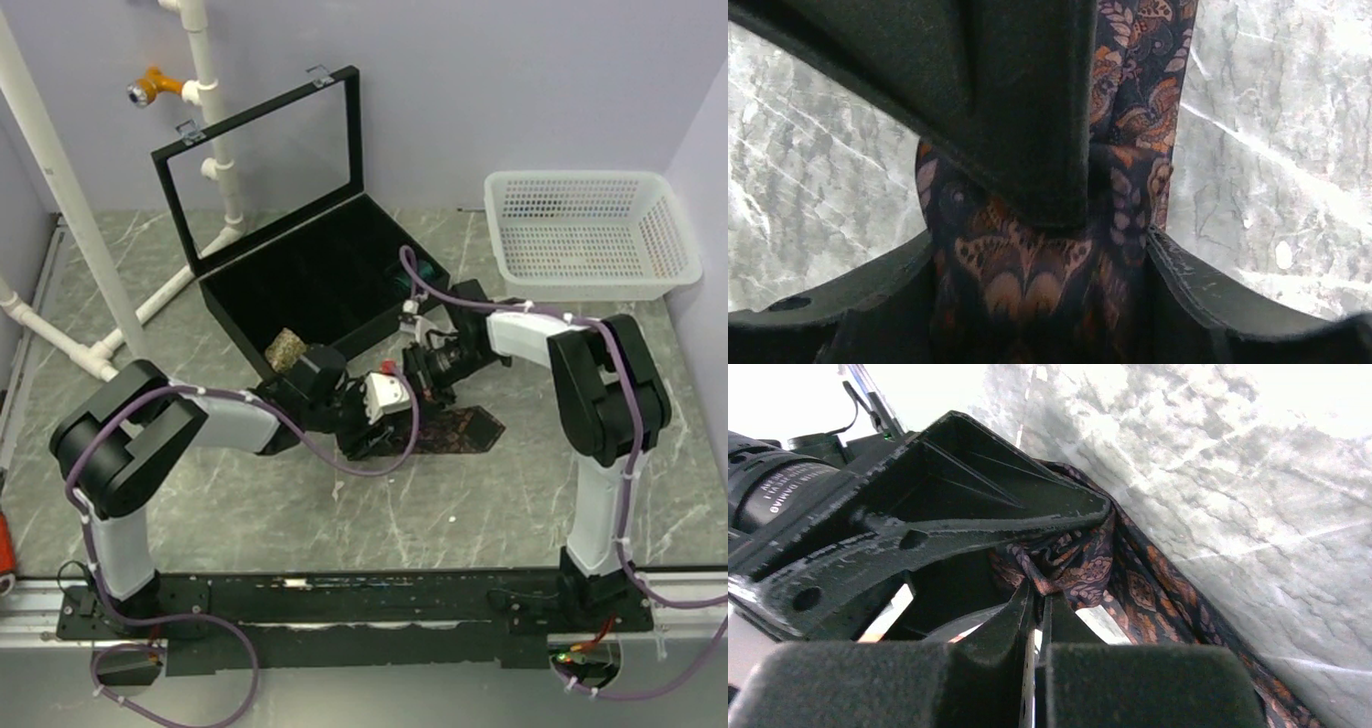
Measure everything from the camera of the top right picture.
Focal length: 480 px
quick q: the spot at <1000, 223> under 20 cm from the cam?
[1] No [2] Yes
[2]

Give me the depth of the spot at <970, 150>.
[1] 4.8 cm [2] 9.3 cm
[2]

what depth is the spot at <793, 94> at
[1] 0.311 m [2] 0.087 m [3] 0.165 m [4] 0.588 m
[3]

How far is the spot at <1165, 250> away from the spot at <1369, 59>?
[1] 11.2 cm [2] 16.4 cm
[1]

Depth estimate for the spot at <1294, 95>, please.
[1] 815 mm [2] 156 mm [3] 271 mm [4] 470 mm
[2]

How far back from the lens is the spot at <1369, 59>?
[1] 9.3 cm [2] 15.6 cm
[2]

